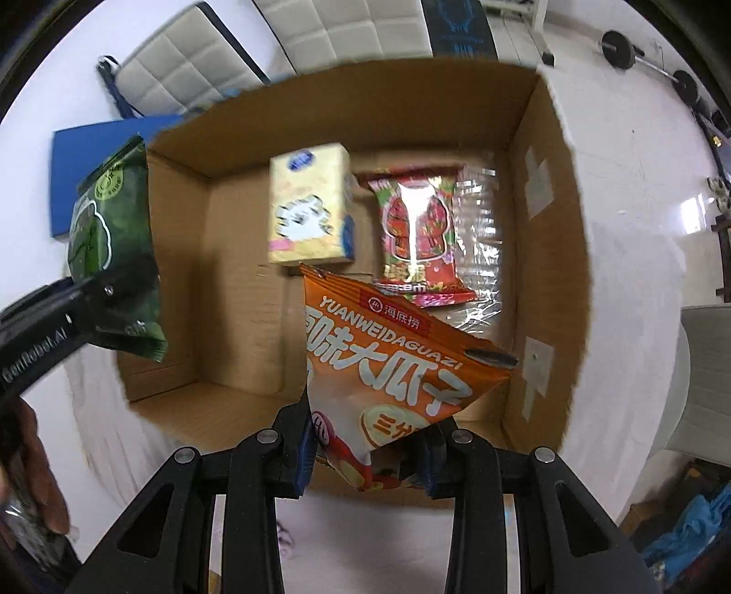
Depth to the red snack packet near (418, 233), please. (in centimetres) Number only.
18.6

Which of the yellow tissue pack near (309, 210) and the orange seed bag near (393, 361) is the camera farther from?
yellow tissue pack

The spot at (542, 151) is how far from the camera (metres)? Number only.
0.126

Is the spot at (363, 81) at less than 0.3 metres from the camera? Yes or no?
yes

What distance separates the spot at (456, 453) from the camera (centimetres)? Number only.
6.9

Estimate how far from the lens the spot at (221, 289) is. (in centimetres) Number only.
26.4

